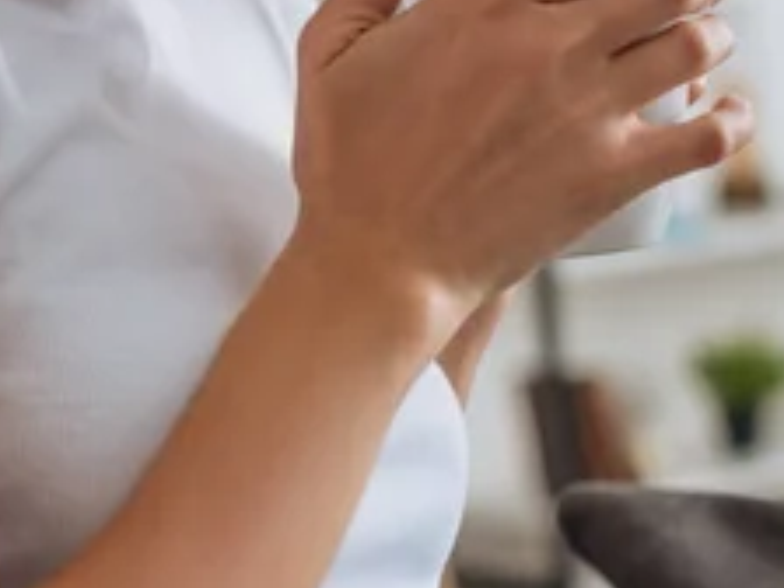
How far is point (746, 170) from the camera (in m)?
4.602
